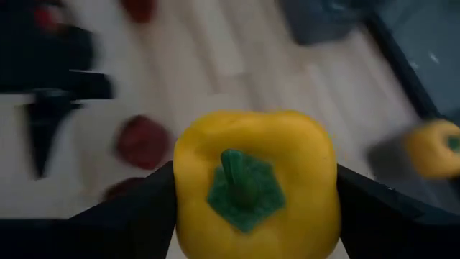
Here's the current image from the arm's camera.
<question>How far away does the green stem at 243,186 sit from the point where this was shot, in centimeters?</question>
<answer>Maybe 8 cm.</answer>
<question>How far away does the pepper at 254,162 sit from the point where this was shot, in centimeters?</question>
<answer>Maybe 9 cm.</answer>
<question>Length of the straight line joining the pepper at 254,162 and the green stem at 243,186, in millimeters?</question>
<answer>It's about 12 mm.</answer>
